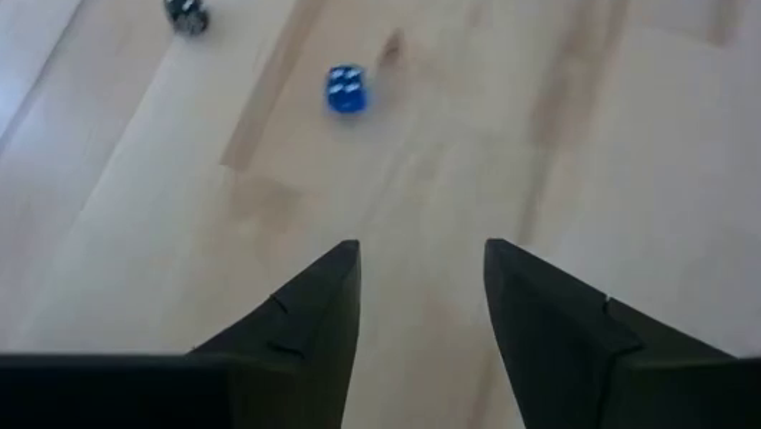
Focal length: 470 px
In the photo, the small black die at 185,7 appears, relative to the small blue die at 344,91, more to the left.
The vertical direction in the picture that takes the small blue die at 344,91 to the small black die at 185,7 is up.
